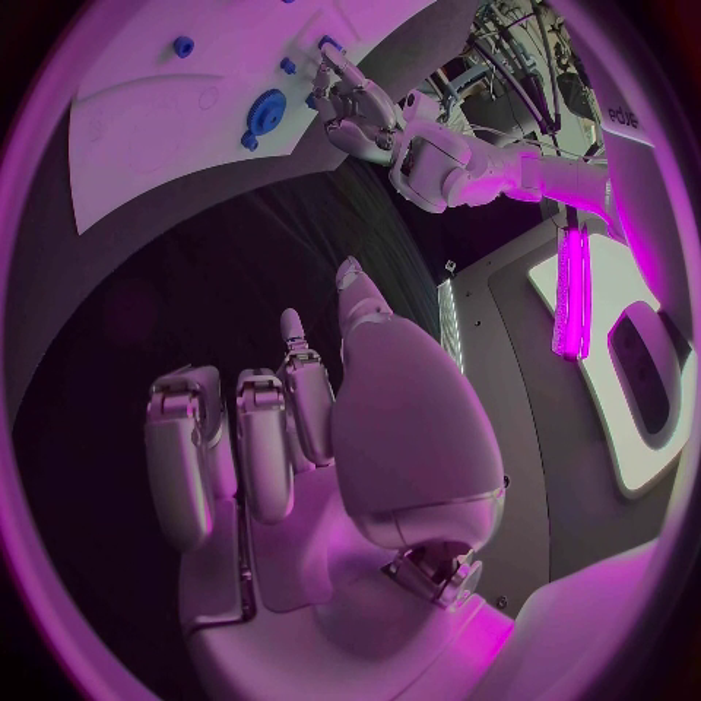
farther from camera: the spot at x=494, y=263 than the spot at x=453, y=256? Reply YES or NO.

NO

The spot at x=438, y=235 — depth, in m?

2.49 metres

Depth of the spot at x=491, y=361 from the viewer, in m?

1.55 metres

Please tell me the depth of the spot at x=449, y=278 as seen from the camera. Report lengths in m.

2.77 metres

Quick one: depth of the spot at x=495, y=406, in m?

1.32 metres

